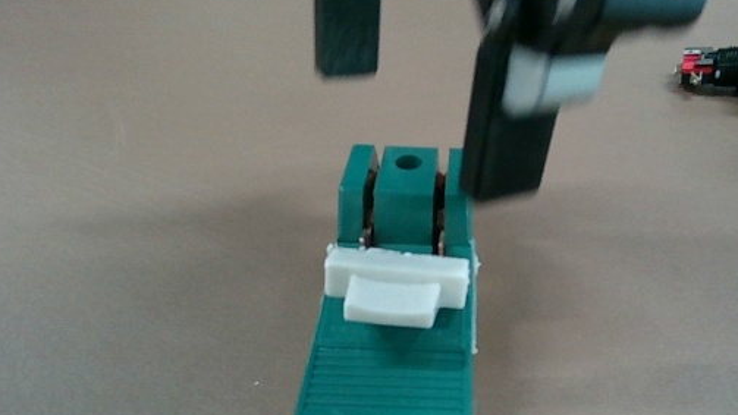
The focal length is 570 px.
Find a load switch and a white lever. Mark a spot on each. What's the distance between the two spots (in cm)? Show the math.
Load switch: at (389, 364), depth ≈ 14.7 cm
White lever: at (393, 288), depth ≈ 14.6 cm
Difference in the image plane ≈ 2.0 cm
Depth difference = 14.7 - 14.6 = 0.1 cm
Straight-line distance = √(difference in the image plane² + depth difference²) = √(2.0² + 0.1²) = 2.0 cm
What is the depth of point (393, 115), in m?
0.31
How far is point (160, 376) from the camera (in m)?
0.18
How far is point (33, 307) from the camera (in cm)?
20.0
